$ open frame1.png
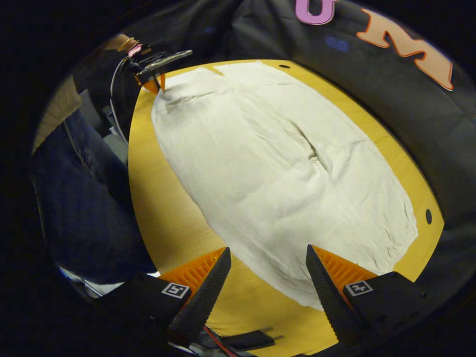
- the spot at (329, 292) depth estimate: 6 cm.
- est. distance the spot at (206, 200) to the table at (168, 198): 6 cm.
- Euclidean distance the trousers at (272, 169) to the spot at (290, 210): 8 cm.
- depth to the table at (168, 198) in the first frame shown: 23 cm.
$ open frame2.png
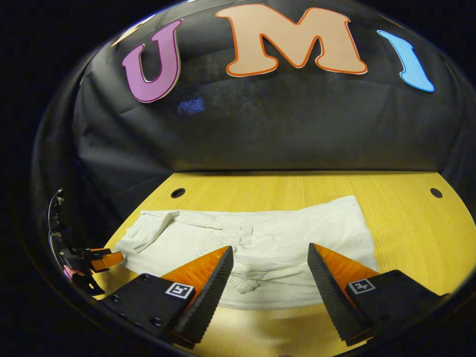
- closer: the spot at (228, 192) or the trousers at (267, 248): The trousers at (267, 248).
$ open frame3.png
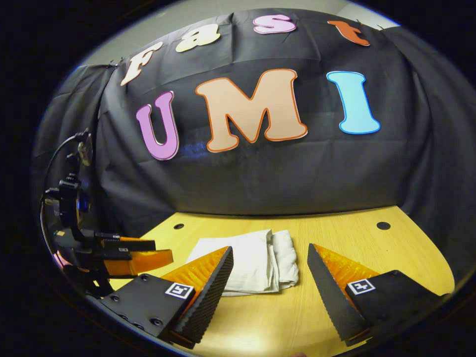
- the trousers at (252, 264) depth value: 35 cm.
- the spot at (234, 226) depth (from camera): 62 cm.
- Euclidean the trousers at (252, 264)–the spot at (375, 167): 56 cm.
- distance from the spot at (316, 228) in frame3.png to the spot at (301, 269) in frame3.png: 21 cm.
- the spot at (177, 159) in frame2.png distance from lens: 56 cm.
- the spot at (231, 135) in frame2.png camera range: 44 cm.
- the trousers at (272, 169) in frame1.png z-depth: 24 cm.
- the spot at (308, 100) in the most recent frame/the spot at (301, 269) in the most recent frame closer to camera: The spot at (301, 269) in the most recent frame.
